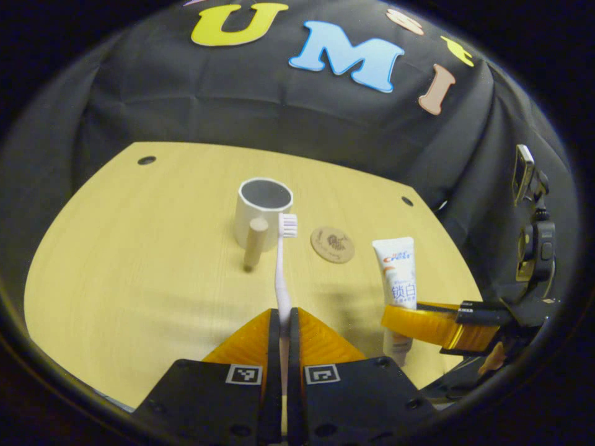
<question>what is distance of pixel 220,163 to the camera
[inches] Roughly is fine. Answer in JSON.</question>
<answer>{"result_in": 20}</answer>
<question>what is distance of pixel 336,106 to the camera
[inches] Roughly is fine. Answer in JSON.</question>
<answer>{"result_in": 23}</answer>
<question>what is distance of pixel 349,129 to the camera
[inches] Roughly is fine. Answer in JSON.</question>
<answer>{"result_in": 26}</answer>
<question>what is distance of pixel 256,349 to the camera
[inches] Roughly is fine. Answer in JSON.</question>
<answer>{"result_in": 3}</answer>
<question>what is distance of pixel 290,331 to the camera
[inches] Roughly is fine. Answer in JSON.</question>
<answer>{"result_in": 4}</answer>
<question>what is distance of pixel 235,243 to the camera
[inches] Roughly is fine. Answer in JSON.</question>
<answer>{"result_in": 13}</answer>
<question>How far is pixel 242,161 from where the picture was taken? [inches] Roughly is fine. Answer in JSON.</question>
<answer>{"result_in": 22}</answer>
